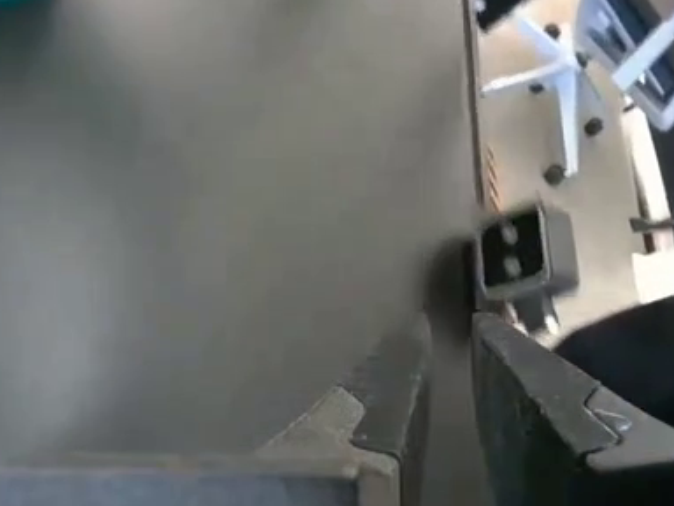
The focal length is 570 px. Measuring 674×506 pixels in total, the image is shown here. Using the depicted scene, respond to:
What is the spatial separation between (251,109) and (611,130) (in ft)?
6.859

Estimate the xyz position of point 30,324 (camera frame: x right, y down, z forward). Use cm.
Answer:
(-10.1, 2.4, 20.2)

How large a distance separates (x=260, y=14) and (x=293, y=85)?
0.130ft

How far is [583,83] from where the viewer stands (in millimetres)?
1908

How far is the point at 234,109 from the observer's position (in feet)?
0.872

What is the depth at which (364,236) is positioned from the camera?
0.285 m

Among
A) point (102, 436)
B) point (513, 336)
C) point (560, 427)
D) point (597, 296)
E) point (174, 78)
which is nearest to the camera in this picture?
point (560, 427)

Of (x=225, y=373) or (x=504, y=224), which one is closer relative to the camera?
(x=225, y=373)

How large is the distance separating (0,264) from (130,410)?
6.5 centimetres

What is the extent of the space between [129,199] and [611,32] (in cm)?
149.6

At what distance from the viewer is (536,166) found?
1.707 meters

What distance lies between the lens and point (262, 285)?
24.9 cm

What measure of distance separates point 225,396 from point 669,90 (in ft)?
4.941

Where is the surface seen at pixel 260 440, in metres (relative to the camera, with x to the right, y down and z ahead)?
(-0.029, 0.073, 0.230)

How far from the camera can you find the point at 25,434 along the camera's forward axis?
0.631 ft

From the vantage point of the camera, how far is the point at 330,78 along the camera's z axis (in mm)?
303

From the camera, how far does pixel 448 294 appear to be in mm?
303

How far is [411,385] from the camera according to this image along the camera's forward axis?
0.074 metres

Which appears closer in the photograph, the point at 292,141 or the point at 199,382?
the point at 199,382

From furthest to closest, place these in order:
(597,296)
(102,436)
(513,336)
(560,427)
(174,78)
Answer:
(597,296), (174,78), (102,436), (513,336), (560,427)

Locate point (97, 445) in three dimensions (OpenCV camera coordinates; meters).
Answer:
(-0.080, 0.064, 0.202)

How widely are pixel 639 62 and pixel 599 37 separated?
0.156 meters

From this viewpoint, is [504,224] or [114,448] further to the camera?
[504,224]
